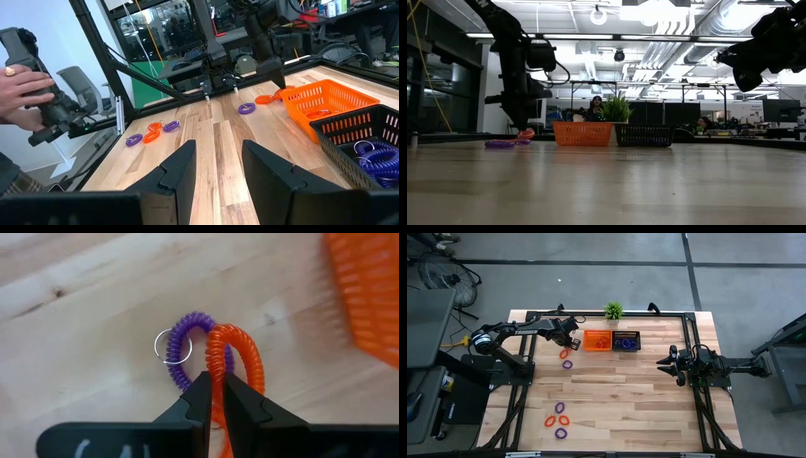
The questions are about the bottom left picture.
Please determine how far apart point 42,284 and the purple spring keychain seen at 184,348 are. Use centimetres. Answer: They're about 10.4 centimetres apart.
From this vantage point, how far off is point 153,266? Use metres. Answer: I'd say 0.133 metres.
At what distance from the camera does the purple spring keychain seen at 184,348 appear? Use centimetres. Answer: The camera is 13.9 centimetres from the purple spring keychain seen at 184,348.
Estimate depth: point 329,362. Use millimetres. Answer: Looks like 145 millimetres.
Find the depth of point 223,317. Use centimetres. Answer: Estimated at 13.8 centimetres.
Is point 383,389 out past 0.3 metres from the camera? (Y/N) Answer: N.
